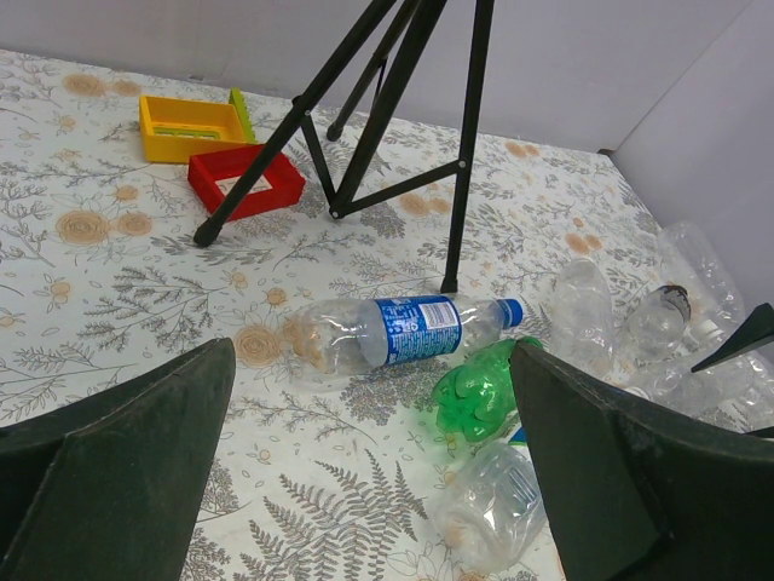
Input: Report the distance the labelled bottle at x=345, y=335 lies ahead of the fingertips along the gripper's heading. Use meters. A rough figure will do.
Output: 0.15 meters
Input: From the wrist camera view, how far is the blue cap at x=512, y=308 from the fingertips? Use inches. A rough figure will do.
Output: 14 inches
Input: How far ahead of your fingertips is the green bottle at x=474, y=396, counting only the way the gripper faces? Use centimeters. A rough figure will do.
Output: 10 centimeters
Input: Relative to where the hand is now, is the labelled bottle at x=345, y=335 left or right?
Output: left
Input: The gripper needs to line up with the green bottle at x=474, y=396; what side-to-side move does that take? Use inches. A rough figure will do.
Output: 3 inches to the right
